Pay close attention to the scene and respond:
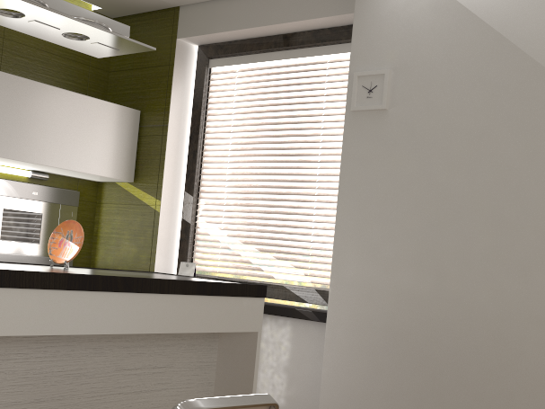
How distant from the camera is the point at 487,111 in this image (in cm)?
340

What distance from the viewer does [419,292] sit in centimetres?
348

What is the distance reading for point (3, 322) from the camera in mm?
2272

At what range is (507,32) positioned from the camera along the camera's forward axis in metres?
3.39

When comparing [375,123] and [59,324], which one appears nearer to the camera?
[59,324]

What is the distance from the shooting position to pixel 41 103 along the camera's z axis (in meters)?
4.16

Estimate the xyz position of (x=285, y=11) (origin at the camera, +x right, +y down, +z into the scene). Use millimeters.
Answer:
(67, -1007, 4221)

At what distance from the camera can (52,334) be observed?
2420mm

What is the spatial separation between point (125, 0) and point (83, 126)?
81 centimetres

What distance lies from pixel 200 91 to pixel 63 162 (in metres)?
0.95

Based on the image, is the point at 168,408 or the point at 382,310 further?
the point at 382,310

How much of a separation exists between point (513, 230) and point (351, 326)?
2.75 feet

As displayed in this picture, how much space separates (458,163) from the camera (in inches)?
136

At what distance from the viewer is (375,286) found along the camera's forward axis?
3606 millimetres

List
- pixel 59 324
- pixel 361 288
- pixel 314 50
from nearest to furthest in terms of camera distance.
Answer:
pixel 59 324, pixel 361 288, pixel 314 50

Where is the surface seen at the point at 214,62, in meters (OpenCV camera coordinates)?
(-0.35, -0.83, 4.71)

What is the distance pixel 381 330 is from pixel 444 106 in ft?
3.32

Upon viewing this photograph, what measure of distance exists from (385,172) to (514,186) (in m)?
0.58

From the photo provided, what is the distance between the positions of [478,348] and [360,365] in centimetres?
55

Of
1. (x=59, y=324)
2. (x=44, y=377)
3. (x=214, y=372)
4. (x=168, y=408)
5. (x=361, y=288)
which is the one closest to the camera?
(x=59, y=324)

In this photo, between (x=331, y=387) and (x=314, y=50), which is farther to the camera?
(x=314, y=50)

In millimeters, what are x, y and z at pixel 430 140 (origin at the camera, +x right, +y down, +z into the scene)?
(681, -275, 3536)

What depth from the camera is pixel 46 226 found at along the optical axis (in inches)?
181
